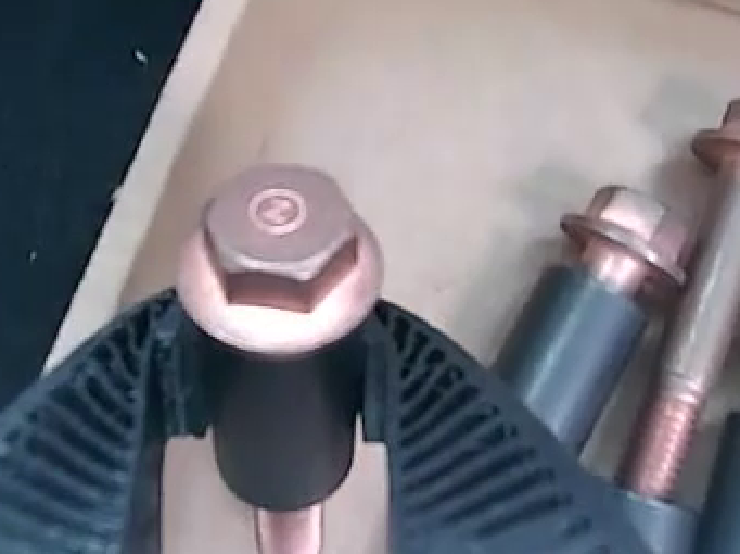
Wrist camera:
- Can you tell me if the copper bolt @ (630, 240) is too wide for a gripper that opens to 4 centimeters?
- no
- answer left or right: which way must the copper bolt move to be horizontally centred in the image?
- left
